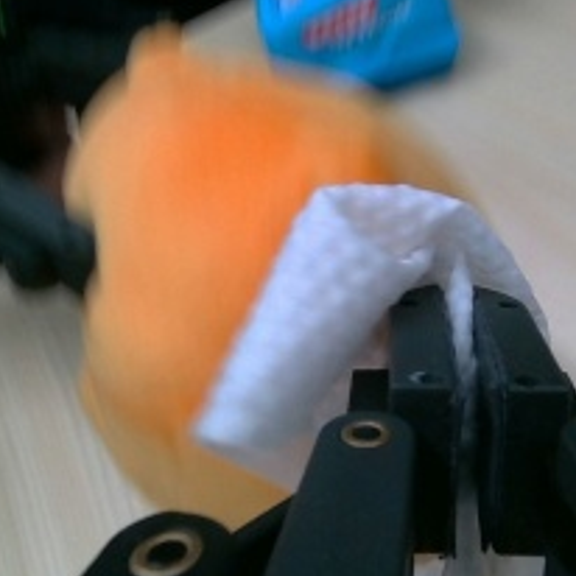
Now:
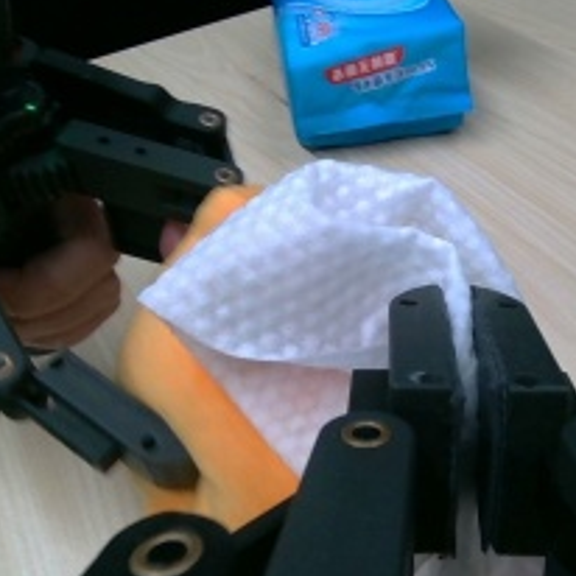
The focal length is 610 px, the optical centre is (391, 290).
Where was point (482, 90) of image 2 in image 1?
[479, 25]
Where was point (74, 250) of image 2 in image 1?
moved
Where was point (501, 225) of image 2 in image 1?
[503, 152]
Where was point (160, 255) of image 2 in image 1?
moved
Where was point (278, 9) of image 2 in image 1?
out of view
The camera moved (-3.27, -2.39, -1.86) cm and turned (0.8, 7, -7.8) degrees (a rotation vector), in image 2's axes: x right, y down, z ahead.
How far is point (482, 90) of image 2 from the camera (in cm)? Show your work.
Match in image 1: (479, 25)
Lens distortion: small
With the camera's turn undone = (479, 25) rotated by (-0.8, -7, 7.8) degrees = (438, 48)
Parallax in x = 438 - 482 = -44 px
Pixels from centre = 438 - 391 = 47 px
Depth = (focal length * move right - pixels from centre * move ahead) / parallax = (610 * (-3.27) - 47 * (-1.86)) / (-44) = (-1994.7 - (-87.42)) / (-44) = -1907.28 / (-44) = 43.3 cm
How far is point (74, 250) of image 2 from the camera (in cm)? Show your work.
Match in image 1: it moved, so can't triangulate
Depth by eye ~ 19.0 cm
